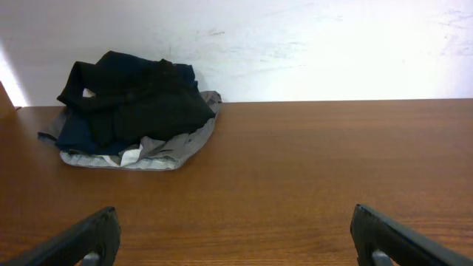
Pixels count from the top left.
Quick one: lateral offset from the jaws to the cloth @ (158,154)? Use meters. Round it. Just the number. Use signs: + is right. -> -0.13
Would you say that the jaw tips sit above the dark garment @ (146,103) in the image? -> nope
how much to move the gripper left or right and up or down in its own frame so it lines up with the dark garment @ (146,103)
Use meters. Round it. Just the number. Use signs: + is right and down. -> [-0.16, 0.07]
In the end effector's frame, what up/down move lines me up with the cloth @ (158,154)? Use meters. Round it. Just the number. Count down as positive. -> 0.13
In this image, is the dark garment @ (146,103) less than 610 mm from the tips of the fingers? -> yep
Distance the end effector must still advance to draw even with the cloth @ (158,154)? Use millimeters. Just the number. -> 266
